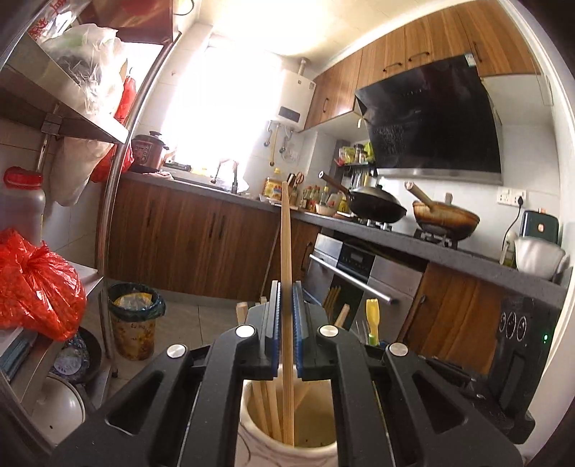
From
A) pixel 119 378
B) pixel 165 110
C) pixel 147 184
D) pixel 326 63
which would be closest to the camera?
pixel 119 378

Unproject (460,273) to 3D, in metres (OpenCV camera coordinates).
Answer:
(0.440, 0.095, 0.419)

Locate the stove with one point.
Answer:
(379,226)

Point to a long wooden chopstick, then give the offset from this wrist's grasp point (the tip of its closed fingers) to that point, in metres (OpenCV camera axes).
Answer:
(286,251), offset (0.002, -0.025, 0.011)

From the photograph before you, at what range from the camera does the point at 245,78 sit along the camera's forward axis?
5.440 feet

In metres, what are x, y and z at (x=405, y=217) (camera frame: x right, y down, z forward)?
(0.749, -0.114, 1.224)

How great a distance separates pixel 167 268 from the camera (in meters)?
1.249

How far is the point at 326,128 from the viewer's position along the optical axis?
1.656m

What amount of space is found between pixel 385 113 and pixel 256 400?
145.6cm

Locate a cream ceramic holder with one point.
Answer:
(287, 449)

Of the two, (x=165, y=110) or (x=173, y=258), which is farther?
(x=165, y=110)

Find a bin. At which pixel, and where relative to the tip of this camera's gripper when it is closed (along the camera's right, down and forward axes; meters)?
(133, 319), offset (-0.571, 0.281, 0.524)

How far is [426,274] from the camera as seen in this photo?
0.516 metres

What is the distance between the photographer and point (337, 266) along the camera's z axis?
0.879 metres

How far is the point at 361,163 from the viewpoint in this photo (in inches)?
58.47

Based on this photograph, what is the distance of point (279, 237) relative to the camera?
1460mm

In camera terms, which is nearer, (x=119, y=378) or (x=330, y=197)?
(x=119, y=378)

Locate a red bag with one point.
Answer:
[32,287]

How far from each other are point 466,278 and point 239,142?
186.7 centimetres

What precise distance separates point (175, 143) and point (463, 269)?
202.4 centimetres

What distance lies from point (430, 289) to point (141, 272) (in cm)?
147.7

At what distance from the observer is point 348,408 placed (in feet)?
0.142
